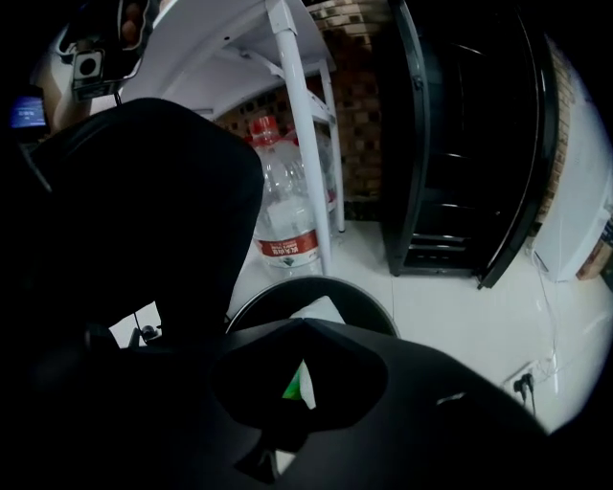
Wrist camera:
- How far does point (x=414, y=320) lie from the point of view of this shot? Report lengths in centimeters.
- 30.1 cm.
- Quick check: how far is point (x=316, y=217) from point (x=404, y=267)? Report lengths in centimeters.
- 31.3 cm.
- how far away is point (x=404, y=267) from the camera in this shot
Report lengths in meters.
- 0.388 m.
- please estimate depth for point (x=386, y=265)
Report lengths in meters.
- 0.473 m.
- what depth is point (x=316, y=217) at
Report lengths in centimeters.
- 32.2 cm.
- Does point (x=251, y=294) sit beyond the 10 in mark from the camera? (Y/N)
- Y.
